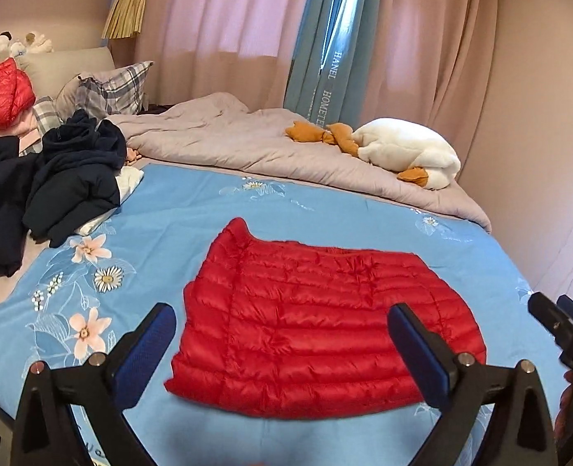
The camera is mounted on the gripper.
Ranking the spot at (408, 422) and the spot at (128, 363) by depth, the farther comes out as the spot at (408, 422).
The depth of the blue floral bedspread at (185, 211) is 55 cm.
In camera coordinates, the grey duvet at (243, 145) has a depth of 81 cm.
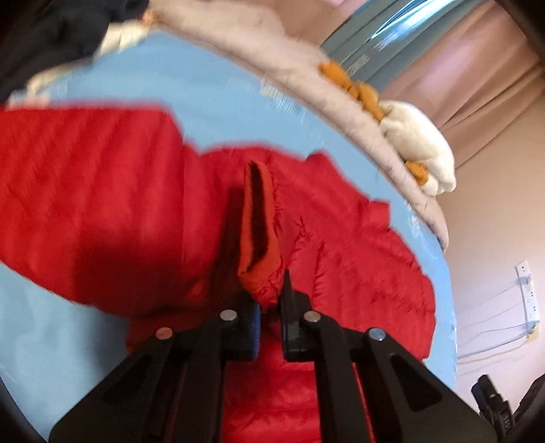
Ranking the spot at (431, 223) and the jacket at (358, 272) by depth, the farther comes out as the spot at (431, 223).
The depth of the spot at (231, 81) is 34 cm.
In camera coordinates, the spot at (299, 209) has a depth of 20 cm.
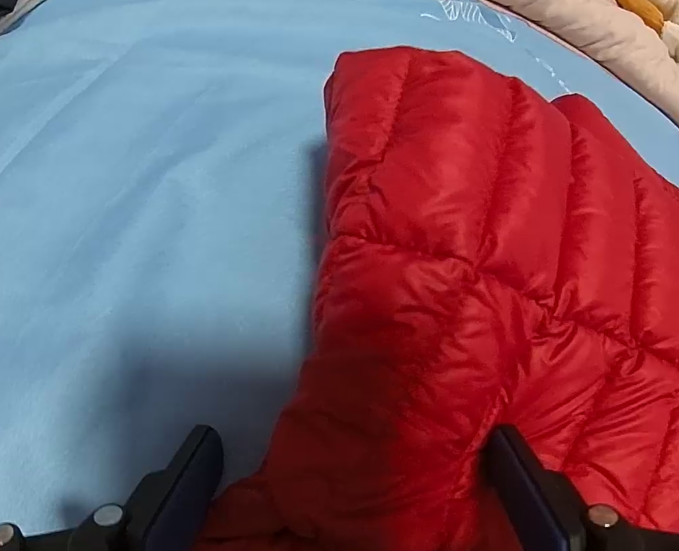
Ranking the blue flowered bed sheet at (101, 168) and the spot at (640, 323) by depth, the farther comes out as the blue flowered bed sheet at (101, 168).
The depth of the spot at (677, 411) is 10 cm.
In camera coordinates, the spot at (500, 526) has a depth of 9 cm.
